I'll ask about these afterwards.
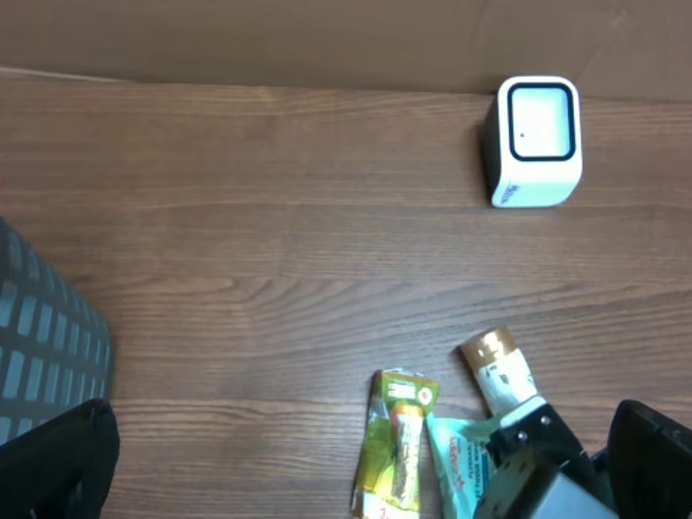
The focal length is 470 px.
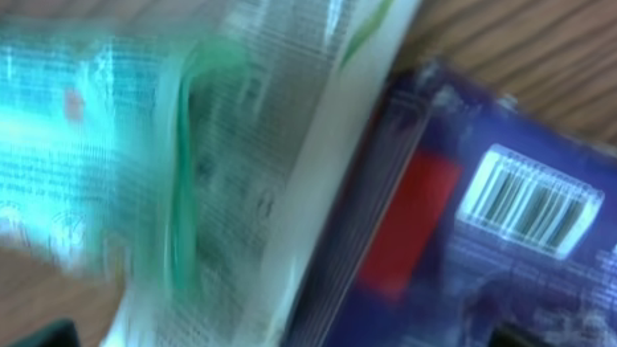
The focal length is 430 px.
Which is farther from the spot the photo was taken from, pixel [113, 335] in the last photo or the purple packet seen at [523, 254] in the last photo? pixel [113, 335] in the last photo
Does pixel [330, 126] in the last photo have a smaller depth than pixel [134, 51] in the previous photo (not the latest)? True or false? true
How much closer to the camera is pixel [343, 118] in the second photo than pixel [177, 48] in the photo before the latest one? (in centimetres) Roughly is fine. 44
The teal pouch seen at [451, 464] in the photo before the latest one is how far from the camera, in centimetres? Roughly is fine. 41
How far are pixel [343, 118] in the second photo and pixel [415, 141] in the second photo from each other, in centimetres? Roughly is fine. 2
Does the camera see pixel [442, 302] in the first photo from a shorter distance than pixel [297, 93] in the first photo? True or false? true
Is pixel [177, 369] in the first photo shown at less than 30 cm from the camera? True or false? false
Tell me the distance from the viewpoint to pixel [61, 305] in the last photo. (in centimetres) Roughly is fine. 17
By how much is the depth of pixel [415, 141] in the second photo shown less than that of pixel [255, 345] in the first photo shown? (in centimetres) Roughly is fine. 35
